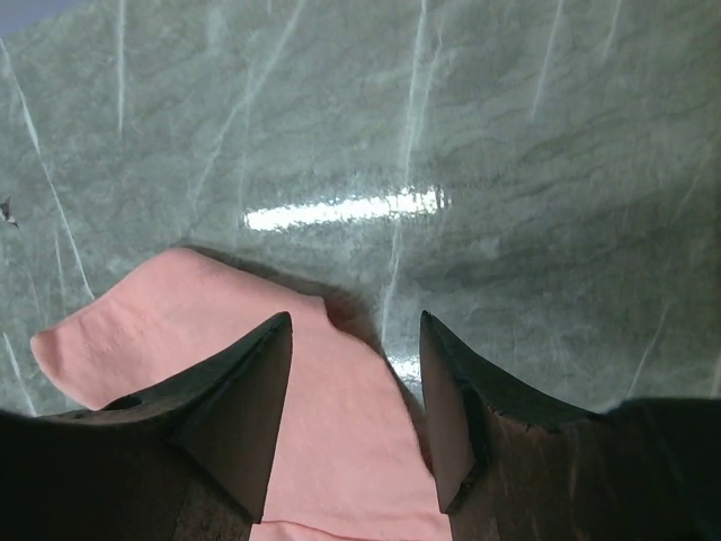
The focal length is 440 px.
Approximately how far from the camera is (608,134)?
0.465ft

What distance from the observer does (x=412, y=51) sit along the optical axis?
0.16 m

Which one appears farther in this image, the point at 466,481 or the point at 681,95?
the point at 681,95

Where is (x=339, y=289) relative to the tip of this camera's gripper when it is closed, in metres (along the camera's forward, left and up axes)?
(0.041, 0.007, 0.009)

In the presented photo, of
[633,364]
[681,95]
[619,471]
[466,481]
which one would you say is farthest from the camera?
[633,364]

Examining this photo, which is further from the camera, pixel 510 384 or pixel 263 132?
pixel 263 132

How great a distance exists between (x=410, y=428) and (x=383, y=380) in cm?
2.4

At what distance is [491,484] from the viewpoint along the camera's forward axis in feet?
0.20

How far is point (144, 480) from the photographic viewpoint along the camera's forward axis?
5.6 cm

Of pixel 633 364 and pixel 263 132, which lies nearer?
pixel 633 364

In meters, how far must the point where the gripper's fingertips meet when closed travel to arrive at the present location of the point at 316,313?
0.04

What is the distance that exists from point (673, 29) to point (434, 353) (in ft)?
0.39

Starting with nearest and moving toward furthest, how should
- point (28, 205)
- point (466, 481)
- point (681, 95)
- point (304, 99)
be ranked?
point (466, 481), point (681, 95), point (304, 99), point (28, 205)

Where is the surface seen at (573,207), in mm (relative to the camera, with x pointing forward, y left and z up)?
(150, -70, 20)

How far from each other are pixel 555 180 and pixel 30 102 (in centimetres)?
26.7

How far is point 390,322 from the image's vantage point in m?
0.18

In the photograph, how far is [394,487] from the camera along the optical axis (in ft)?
0.66

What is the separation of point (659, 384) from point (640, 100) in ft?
0.31

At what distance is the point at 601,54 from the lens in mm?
138

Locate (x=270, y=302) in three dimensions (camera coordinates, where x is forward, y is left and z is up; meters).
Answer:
(0.194, 0.043, -0.015)

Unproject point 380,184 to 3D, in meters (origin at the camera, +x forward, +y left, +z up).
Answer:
(0.173, -0.004, 0.033)

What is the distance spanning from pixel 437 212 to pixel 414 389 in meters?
0.07

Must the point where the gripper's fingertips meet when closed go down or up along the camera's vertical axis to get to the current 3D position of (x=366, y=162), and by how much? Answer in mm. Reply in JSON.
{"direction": "up", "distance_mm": 60}

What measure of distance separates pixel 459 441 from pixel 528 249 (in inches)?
3.79

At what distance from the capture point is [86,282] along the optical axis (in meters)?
0.25

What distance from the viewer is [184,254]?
0.21 meters

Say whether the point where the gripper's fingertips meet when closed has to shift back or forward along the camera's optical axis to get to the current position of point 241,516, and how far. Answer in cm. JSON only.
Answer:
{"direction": "back", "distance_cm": 5.6}
